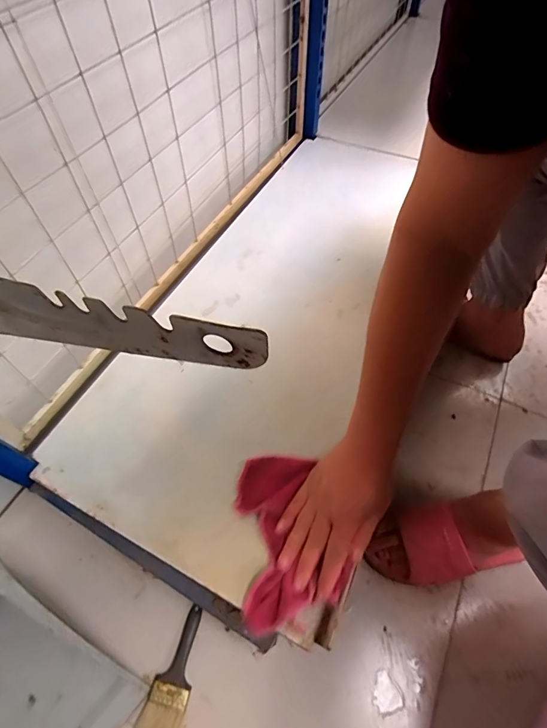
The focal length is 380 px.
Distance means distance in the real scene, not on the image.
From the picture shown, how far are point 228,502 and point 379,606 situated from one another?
0.768 feet

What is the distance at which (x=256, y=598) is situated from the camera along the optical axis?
38.3cm

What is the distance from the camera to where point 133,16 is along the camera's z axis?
0.453 m

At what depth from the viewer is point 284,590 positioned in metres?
0.385

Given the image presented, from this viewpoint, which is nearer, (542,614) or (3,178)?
(3,178)

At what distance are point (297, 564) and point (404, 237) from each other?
33.4 cm

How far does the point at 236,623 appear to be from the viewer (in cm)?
39.8

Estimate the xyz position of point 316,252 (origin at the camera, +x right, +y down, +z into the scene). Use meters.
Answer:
(0.076, -0.198, 0.681)

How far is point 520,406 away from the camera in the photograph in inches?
24.28

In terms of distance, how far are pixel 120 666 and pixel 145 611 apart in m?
0.056

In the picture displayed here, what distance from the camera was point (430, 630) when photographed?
18.38 inches

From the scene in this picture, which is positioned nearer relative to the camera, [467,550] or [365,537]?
[365,537]

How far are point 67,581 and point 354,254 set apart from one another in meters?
0.640

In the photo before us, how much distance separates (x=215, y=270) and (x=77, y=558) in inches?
18.56

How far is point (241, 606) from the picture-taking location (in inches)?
15.20

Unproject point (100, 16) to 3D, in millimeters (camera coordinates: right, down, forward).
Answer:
(-191, -386, 425)

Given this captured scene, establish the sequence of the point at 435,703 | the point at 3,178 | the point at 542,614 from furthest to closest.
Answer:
1. the point at 542,614
2. the point at 435,703
3. the point at 3,178

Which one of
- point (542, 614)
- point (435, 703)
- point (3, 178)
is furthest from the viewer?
point (542, 614)

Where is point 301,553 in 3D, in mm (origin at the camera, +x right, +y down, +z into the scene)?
(29, 197, 396)

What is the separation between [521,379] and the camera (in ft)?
2.149

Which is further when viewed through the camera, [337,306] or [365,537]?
[337,306]

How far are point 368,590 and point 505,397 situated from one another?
0.382m

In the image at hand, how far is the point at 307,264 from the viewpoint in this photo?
2.195 ft
